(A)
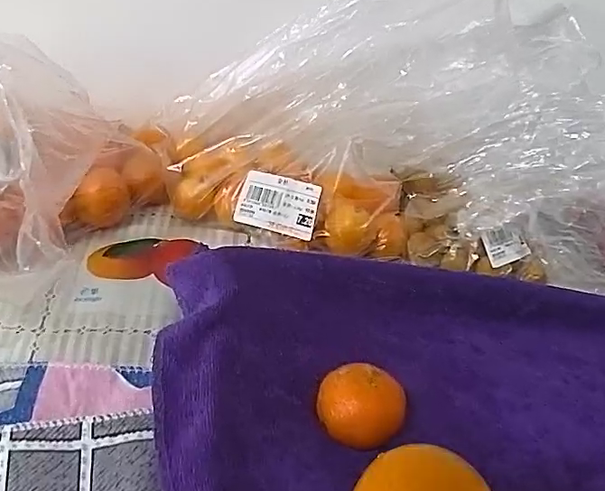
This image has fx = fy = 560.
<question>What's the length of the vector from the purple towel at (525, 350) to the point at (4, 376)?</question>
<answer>30.3 cm</answer>
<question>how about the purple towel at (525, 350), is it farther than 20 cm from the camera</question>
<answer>yes</answer>
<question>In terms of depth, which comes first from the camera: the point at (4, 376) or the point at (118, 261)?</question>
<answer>the point at (4, 376)</answer>
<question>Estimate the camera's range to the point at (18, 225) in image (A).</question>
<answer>29.9 cm</answer>
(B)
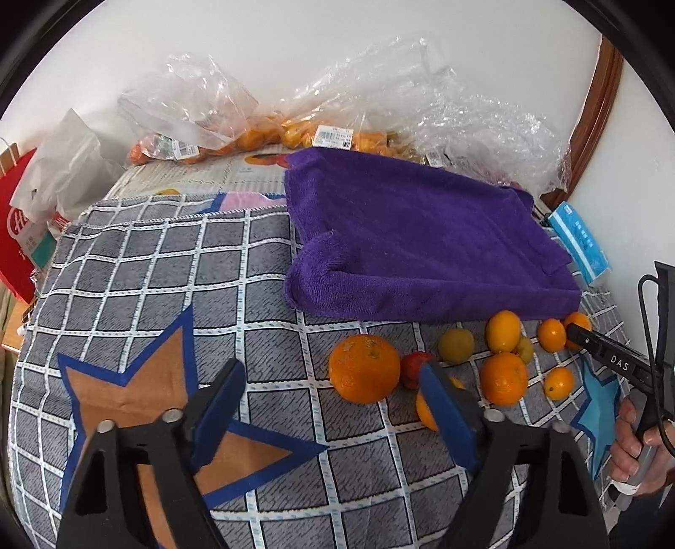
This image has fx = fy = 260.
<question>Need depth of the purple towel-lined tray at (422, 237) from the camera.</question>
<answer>24.7 cm</answer>
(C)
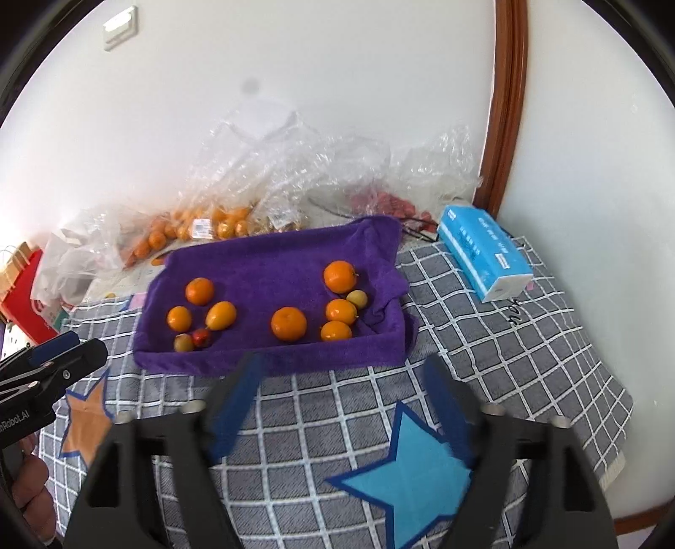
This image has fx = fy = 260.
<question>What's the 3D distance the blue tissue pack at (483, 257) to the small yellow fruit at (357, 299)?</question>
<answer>17.7 cm</answer>
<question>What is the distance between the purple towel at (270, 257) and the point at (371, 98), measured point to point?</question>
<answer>35.3 cm</answer>
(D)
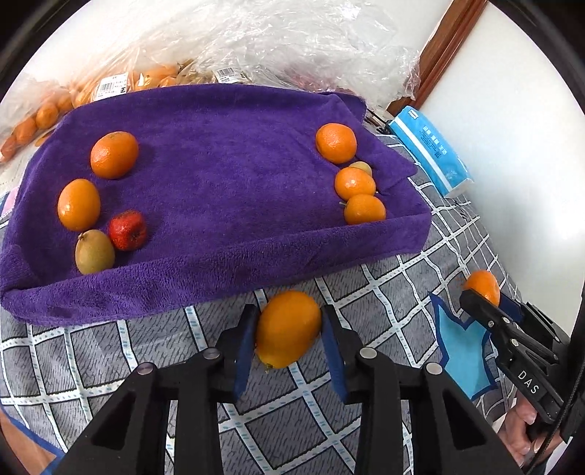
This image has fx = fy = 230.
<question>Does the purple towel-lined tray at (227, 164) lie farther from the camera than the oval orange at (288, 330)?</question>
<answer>yes</answer>
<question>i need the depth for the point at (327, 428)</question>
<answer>10.0 cm</answer>
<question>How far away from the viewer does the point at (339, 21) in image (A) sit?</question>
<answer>33.2 cm</answer>
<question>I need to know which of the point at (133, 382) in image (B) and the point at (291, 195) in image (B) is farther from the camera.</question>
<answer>the point at (291, 195) in image (B)</answer>
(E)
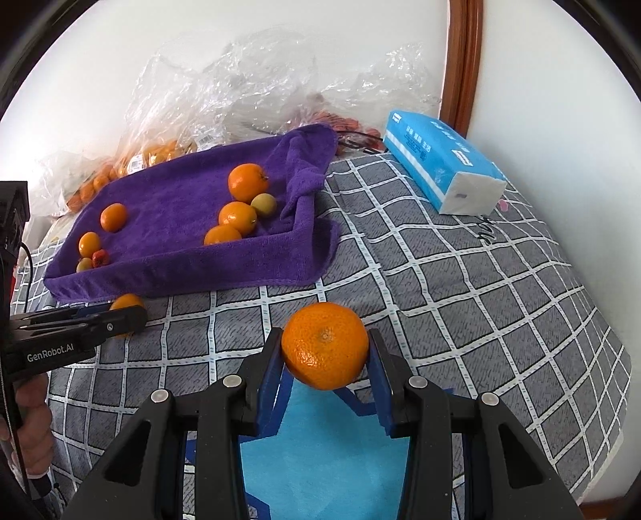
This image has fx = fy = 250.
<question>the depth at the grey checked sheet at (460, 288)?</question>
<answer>17.1 cm</answer>
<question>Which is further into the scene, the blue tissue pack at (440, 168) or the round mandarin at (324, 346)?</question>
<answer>the blue tissue pack</answer>
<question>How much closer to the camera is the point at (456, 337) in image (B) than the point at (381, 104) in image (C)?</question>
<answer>24.2 cm</answer>
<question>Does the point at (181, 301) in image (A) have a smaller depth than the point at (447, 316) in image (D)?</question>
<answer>no</answer>
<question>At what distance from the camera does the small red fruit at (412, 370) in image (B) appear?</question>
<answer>14.9 cm</answer>
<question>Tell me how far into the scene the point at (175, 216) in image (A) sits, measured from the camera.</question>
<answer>38.9 cm</answer>
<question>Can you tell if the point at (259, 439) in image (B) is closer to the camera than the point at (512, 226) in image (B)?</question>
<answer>yes</answer>
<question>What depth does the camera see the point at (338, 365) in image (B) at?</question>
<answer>13.6 cm</answer>
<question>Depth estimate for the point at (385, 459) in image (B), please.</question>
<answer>12.2 cm</answer>
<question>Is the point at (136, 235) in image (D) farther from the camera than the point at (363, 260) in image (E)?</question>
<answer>no</answer>
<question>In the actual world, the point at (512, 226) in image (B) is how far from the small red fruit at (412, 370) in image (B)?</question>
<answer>30.2 cm</answer>
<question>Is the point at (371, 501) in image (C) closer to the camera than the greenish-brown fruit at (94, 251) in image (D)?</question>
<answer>no</answer>
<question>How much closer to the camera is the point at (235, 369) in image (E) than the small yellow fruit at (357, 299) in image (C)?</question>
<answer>17.0 cm</answer>
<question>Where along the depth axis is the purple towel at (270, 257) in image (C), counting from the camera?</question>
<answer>39.4 cm</answer>
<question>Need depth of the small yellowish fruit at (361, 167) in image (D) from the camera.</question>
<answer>19.1 cm</answer>
